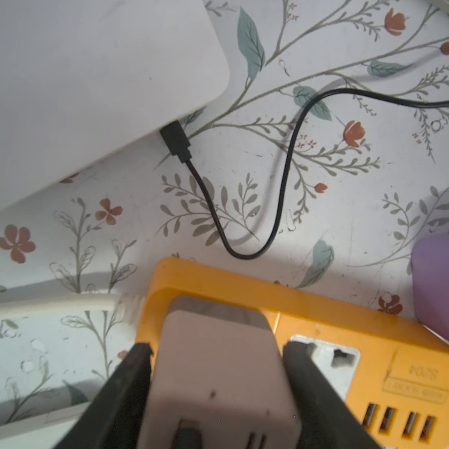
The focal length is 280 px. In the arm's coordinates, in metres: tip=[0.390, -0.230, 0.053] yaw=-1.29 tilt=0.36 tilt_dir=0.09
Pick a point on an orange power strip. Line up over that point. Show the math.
Orange power strip: pixel (381, 353)
Where the gripper would land: (224, 356)
Error right in the image ≈ 0.070 m
Error up in the image ≈ -0.016 m
Image right, in the arm's axes = (cos(yaw), sin(yaw)) = (cos(-1.29), sin(-1.29)) = (0.277, -0.961)
Image up, in the arm's axes = (-sin(yaw), cos(yaw)) = (0.961, 0.277)
Move = error right × image right + error up × image up = 0.070 × (0.277, -0.961) + (-0.016) × (0.961, 0.277) = (0.004, -0.072) m
Goal = tip + move = (0.390, -0.230) + (0.004, -0.072) = (0.394, -0.302) m
Distance to move = √(0.004² + (-0.072)²) = 0.072 m
Lined up already (within 0.02 m)? 0.072 ≥ 0.02, so no
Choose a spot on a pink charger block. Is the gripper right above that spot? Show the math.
Pink charger block: pixel (218, 392)
Where the gripper would land: (224, 356)
Error right in the image ≈ -0.003 m
Error up in the image ≈ 0.011 m, ignoring height (the point only appears below the landing spot because of the viewpoint)
Image right, in the arm's axes = (cos(yaw), sin(yaw)) = (cos(-1.29), sin(-1.29)) = (0.277, -0.961)
Image up, in the arm's axes = (-sin(yaw), cos(yaw)) = (0.961, 0.277)
Move = error right × image right + error up × image up = -0.003 × (0.277, -0.961) + 0.011 × (0.961, 0.277) = (0.010, 0.006) m
Goal = tip + move = (0.390, -0.230) + (0.010, 0.006) = (0.400, -0.224) m
Distance to move = √(0.010² + 0.006²) = 0.012 m
Lined up (within 0.02 m)? 0.012 < 0.02, so yes
